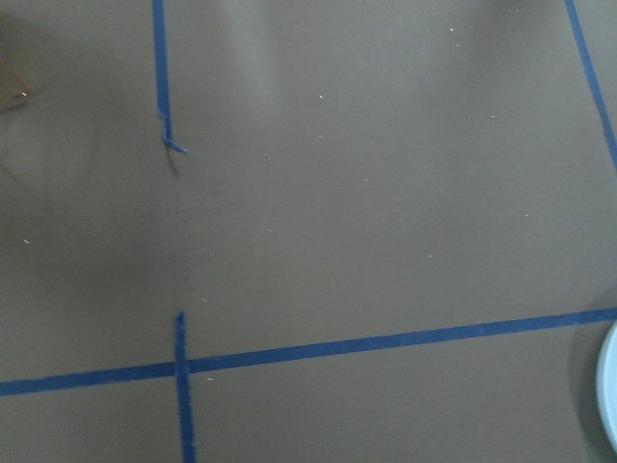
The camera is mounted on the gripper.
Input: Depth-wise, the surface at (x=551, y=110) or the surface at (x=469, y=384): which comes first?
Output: Weighing the surface at (x=551, y=110) against the surface at (x=469, y=384) for camera distance, the nearer is the surface at (x=469, y=384).
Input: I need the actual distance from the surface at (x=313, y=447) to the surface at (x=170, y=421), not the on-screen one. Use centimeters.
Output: Straight-line distance, the surface at (x=313, y=447) to the surface at (x=170, y=421): 10.5 centimeters.
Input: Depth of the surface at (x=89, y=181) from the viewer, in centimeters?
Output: The depth at the surface at (x=89, y=181) is 35.5 centimeters.
